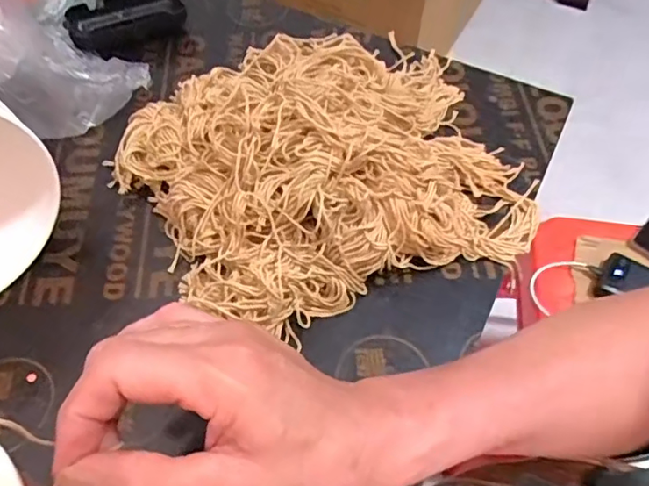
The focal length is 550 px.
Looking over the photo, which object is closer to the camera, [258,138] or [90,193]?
[258,138]

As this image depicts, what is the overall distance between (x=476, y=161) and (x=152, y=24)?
0.34 metres

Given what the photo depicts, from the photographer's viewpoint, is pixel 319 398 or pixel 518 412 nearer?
pixel 319 398

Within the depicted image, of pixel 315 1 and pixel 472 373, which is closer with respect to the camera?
pixel 472 373

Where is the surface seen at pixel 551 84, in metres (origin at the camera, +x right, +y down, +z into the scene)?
(0.930, -0.649, 2.239)

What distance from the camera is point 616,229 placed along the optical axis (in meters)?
0.82

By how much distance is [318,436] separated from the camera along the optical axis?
0.23 metres

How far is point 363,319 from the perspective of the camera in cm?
38.6

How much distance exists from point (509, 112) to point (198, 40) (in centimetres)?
30.9

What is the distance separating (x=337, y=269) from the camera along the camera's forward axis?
375 mm

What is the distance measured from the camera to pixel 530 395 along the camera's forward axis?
29.8cm

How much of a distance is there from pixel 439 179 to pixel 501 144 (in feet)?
0.35

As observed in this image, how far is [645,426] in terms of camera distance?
0.33 m

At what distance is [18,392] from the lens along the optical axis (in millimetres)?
358

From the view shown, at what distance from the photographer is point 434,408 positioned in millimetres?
277

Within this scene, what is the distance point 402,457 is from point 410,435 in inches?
0.42

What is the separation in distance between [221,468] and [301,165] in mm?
209

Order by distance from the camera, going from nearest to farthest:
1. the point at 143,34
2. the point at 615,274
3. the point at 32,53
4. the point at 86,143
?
the point at 32,53 → the point at 86,143 → the point at 143,34 → the point at 615,274

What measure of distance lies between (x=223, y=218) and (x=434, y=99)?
22.3 centimetres

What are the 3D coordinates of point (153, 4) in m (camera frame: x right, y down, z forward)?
(-0.172, -0.239, 0.549)

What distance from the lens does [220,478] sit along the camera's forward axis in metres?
0.22

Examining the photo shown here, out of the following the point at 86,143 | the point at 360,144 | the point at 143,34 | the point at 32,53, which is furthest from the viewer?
the point at 143,34

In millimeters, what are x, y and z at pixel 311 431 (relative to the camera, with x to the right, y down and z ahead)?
(-5, 80, 233)
